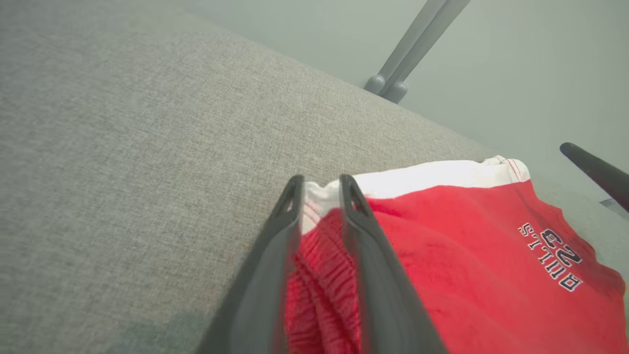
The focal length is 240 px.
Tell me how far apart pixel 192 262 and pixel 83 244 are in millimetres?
46

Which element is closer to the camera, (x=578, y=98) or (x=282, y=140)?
(x=282, y=140)

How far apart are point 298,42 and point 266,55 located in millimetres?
332

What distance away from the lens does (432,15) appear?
1.465ft

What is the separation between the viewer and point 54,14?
0.16m

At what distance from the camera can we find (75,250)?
9.7 centimetres

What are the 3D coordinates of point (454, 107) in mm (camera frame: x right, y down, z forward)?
(358, -159, 606)

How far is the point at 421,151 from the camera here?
22.8cm

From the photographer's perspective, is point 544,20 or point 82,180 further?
point 544,20

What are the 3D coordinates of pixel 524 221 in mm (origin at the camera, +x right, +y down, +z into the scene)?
(196, 49, 217)

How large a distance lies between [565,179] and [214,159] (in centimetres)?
104.8

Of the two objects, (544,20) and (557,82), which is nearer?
(544,20)

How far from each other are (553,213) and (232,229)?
0.32m

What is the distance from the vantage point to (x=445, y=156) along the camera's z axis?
0.788 feet

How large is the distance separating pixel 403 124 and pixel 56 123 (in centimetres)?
26.4

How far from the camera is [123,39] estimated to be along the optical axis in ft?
0.56

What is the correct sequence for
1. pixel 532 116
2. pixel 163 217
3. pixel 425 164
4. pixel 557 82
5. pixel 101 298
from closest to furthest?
1. pixel 101 298
2. pixel 163 217
3. pixel 425 164
4. pixel 557 82
5. pixel 532 116

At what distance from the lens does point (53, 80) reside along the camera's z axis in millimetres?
133

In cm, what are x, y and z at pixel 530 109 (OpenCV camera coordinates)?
(53.5, -14.8, 57.3)

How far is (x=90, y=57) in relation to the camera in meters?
0.15

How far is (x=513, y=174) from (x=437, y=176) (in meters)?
0.13

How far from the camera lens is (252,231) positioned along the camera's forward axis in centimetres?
12.7

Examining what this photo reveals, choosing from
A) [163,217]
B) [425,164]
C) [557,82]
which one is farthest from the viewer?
[557,82]
